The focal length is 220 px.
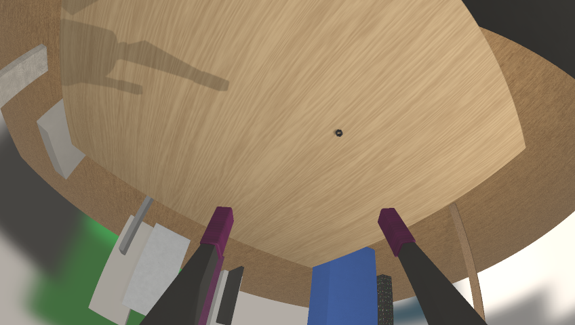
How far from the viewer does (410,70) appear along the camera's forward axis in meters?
0.234

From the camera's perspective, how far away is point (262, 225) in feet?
1.777

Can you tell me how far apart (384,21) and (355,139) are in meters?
0.180

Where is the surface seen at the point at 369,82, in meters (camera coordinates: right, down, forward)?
(0.108, -0.104, 0.258)

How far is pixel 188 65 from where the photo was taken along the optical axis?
0.269 metres

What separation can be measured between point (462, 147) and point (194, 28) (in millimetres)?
460

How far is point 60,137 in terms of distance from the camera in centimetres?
78.8

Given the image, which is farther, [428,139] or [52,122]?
[52,122]

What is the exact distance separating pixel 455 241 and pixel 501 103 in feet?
7.404

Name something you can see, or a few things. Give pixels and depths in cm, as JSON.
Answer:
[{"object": "nut", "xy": [339, 135], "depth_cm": 31.9}]

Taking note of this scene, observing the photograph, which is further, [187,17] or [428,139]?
[428,139]

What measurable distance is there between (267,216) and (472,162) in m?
0.467

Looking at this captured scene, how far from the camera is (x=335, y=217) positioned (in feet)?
1.564

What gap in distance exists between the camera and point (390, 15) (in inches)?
7.57

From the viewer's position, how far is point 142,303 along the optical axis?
1.560 m

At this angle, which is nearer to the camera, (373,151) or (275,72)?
(275,72)

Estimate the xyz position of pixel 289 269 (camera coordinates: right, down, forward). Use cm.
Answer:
(3.0, 133.2, 249.7)

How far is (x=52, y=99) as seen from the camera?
3.520 ft
